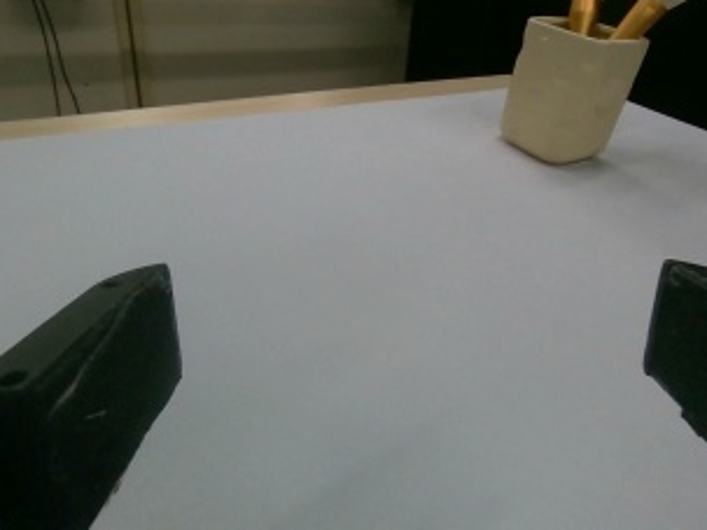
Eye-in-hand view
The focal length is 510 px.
Measure the width of the cream wooden cup from the image. No need to be exact. Reply in plain English.
In reality, the cream wooden cup is 10 cm wide.
